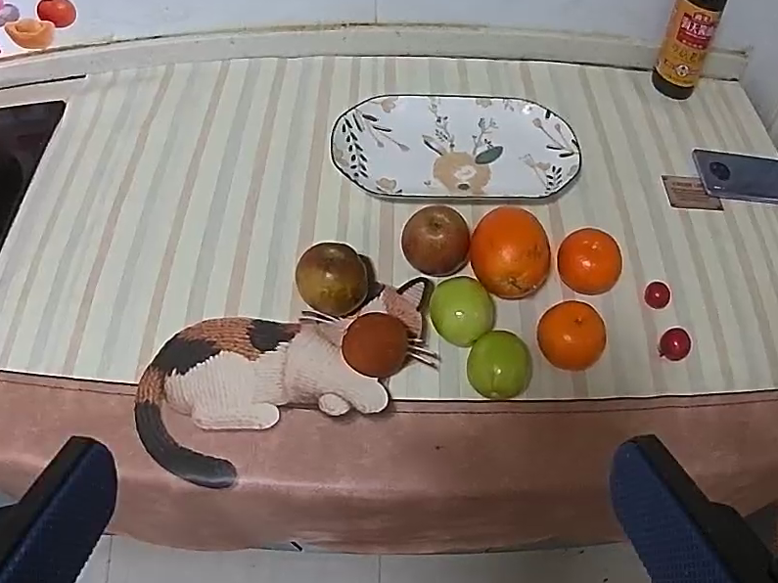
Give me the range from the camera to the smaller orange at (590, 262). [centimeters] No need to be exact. 54 centimeters.
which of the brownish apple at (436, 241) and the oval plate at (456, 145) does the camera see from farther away The oval plate.
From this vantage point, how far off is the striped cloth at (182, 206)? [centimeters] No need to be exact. 64 centimeters.
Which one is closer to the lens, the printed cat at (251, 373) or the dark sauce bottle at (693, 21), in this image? The printed cat.
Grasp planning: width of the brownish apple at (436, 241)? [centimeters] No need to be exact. 6 centimeters.
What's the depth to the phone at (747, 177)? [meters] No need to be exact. 0.64 meters.
